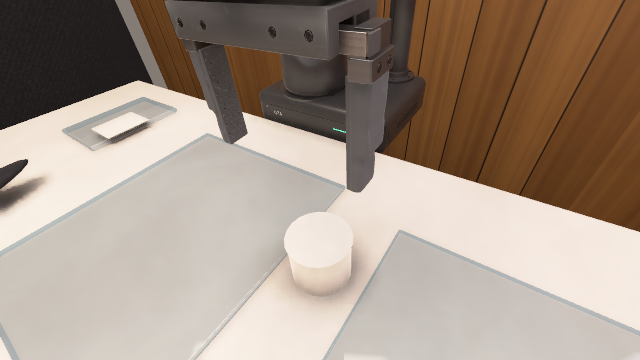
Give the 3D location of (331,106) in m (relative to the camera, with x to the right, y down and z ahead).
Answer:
(0.024, -0.155, 0.592)

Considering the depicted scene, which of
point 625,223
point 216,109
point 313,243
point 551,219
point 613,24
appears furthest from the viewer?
point 625,223

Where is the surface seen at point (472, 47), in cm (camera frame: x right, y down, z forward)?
(44.7, -38.8, 82.2)

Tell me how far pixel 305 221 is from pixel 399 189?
200 mm

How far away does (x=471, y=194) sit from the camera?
1.474 feet

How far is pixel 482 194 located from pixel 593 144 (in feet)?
2.053

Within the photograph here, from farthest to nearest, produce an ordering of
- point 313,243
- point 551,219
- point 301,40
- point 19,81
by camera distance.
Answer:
1. point 19,81
2. point 551,219
3. point 313,243
4. point 301,40

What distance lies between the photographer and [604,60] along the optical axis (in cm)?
68.3

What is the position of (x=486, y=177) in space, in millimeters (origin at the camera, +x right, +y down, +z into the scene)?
(607, -9, 1024)

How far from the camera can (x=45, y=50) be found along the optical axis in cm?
167.6

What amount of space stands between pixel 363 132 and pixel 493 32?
86.4 centimetres

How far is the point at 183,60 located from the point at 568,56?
5.920 ft

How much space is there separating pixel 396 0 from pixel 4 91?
2.204m

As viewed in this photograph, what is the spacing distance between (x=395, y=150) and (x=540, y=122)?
1.605 feet

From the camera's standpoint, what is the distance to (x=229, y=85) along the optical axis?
0.704ft

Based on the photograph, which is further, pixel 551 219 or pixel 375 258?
pixel 551 219

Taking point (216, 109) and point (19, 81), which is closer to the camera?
point (216, 109)

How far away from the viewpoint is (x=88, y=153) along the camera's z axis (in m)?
0.625

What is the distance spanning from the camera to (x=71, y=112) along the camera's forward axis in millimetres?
804

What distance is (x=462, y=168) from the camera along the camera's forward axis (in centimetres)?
105.8

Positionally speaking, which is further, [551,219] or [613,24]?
[613,24]

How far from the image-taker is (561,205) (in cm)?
93.1

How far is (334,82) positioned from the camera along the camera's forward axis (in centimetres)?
61.6
